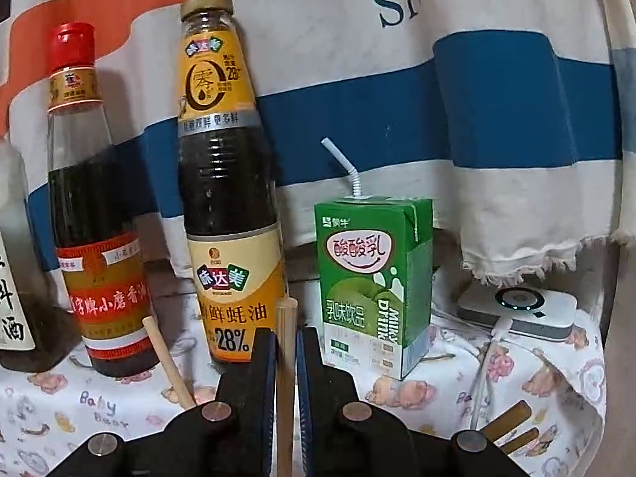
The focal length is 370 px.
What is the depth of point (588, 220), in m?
0.178
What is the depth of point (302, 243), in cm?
27.3
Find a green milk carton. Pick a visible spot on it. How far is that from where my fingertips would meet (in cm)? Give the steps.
Where the fingertips would meet: at (288, 344), depth ≈ 12.9 cm
Green milk carton: at (373, 282), depth ≈ 21.5 cm
Forward = object depth − fingertip depth = 21.5 − 12.9 = 8.6 cm
Right of the fingertips ≈ 5.1 cm
Down from the fingertips ≈ -1.3 cm
Total distance = √(forward² + right² + down²) = √(8.6² + 5.1² + (-1.3)²) = 10.1 cm
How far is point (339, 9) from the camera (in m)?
0.216
